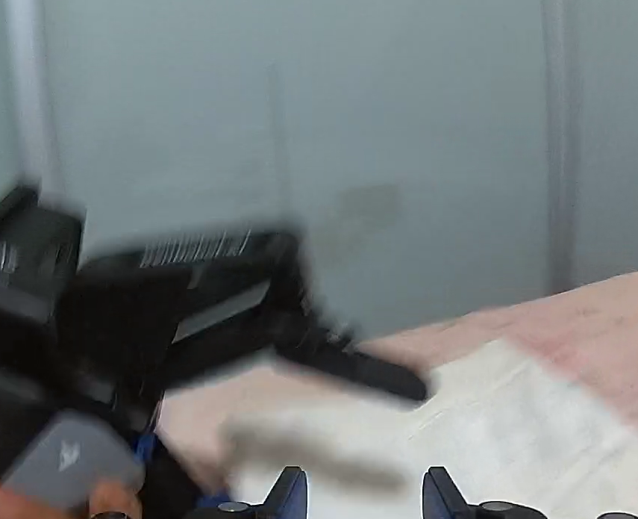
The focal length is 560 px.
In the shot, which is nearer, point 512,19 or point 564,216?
point 512,19

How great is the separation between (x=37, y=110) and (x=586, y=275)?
94.5cm

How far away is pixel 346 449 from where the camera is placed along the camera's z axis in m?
0.26

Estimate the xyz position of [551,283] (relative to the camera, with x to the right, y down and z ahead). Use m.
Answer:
(0.413, 0.034, 0.937)

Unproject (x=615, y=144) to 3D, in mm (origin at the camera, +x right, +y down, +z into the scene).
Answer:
(546, -235, 931)

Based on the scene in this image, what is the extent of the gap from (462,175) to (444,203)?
2.07 inches

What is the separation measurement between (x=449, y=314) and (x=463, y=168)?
9.19 inches

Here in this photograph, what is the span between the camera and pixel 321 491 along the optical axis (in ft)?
0.78

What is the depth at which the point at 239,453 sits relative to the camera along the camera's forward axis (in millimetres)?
265

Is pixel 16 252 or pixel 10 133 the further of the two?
pixel 10 133

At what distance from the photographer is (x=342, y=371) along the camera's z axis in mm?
192

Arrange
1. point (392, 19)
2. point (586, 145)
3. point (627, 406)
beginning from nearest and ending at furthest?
1. point (627, 406)
2. point (392, 19)
3. point (586, 145)

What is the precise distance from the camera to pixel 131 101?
25.43 inches

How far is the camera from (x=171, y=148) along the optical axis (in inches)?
26.62

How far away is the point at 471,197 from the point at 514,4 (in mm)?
326

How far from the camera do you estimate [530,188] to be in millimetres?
871

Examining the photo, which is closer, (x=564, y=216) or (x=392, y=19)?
(x=392, y=19)

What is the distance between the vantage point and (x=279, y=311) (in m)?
0.18

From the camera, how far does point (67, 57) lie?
0.61m

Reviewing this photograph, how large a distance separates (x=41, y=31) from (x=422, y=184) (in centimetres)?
56.5

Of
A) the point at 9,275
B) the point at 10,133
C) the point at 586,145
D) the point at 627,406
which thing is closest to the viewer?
the point at 9,275

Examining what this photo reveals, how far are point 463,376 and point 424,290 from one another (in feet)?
1.74

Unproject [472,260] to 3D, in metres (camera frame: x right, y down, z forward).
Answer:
(0.242, -0.002, 0.862)
